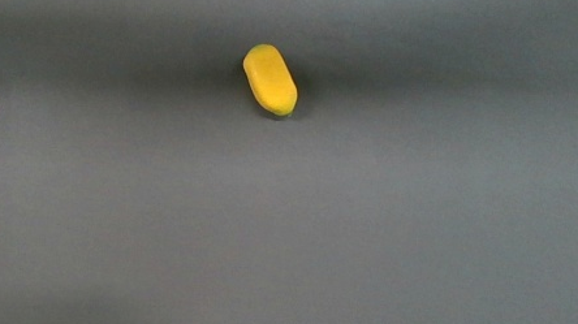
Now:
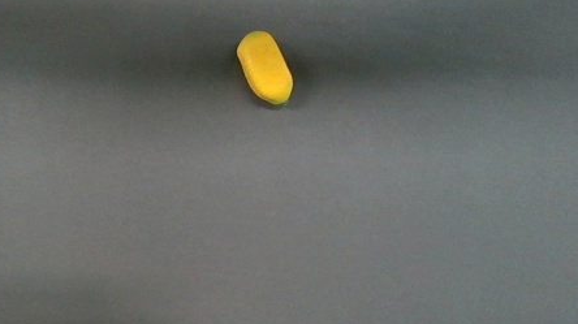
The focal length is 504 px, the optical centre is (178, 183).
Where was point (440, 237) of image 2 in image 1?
[441, 247]
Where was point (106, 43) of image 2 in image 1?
[115, 54]
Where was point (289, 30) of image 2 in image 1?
[294, 44]
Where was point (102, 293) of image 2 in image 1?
[108, 298]
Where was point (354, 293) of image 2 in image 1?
[356, 301]
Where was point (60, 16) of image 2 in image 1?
[72, 28]
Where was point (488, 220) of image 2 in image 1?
[488, 231]
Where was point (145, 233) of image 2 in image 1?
[151, 240]
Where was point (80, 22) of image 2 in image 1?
[90, 34]
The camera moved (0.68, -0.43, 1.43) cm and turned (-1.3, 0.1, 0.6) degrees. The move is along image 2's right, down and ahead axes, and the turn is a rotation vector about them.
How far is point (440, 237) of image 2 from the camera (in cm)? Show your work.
Match in image 1: (441, 247)
Lens distortion: small
Without the rotation = (441, 247) rotated by (1.3, -0.1, -0.6) degrees = (440, 233)
Shift in y = 233 - 237 = -4 px, too small to triangulate
Depth ≈ 58.8 cm
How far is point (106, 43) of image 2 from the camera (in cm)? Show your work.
Match in image 1: (115, 54)
Lens distortion: small
Without the rotation = (115, 54) rotated by (1.3, -0.1, -0.6) degrees = (112, 42)
Shift in x = 112 - 106 = 6 px, too small to triangulate
Depth ≈ 59.8 cm
